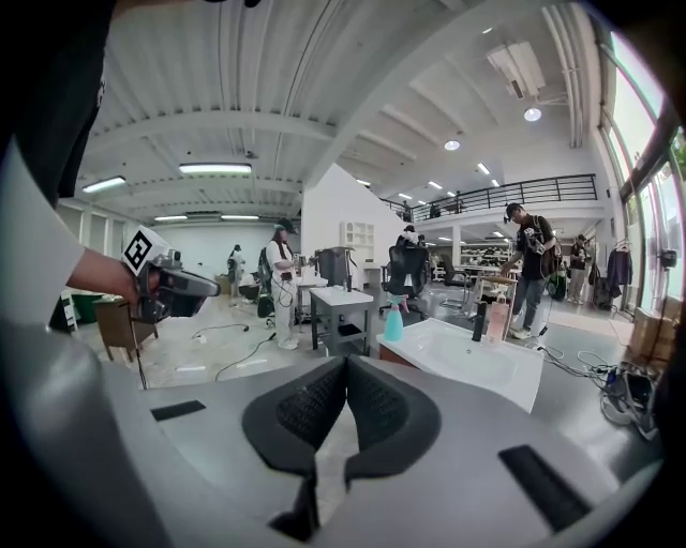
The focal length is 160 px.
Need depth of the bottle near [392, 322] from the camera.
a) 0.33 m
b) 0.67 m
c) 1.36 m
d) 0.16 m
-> b
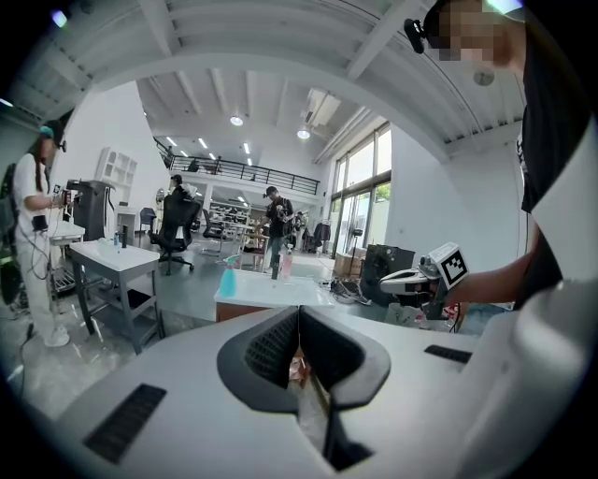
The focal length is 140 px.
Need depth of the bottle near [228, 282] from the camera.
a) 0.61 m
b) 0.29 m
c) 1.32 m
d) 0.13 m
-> a
